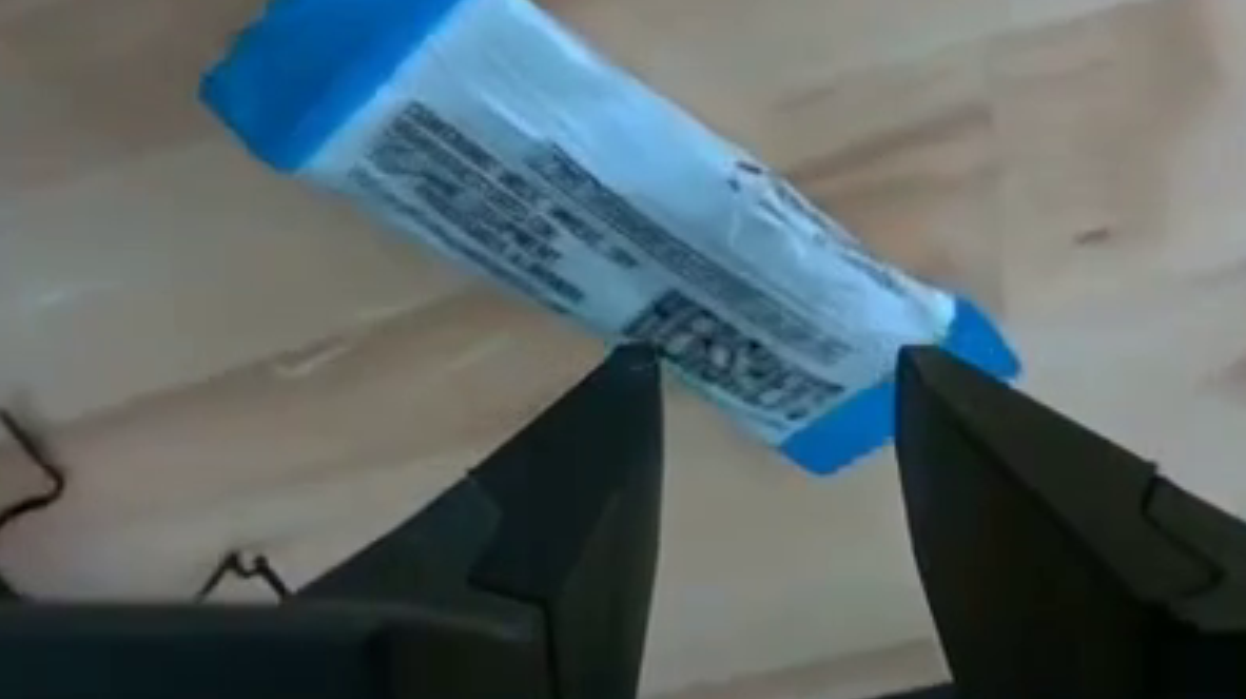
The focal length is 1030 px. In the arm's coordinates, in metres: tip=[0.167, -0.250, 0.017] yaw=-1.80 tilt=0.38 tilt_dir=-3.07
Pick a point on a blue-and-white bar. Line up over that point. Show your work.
Blue-and-white bar: pixel (586, 248)
Going straight down, the gripper lands at: (768, 322)
Error right in the image ≈ -0.019 m
Error up in the image ≈ 0.012 m
Image right, in the arm's axes = (cos(yaw), sin(yaw)) = (cos(-1.80), sin(-1.80)) = (-0.227, -0.974)
Image up, in the arm's axes = (-sin(yaw), cos(yaw)) = (0.974, -0.227)
Move = error right * image right + error up * image up = -0.019 * (-0.227, -0.974) + 0.012 * (0.974, -0.227) = (0.016, 0.016) m
Goal = tip + move = (0.167, -0.250) + (0.016, 0.016) = (0.183, -0.234) m
Length of the move = sqrt(0.016^2 + 0.016^2) = 0.023 m
Lined up to begin with (within 0.02 m)? 0.023 >= 0.02, so no
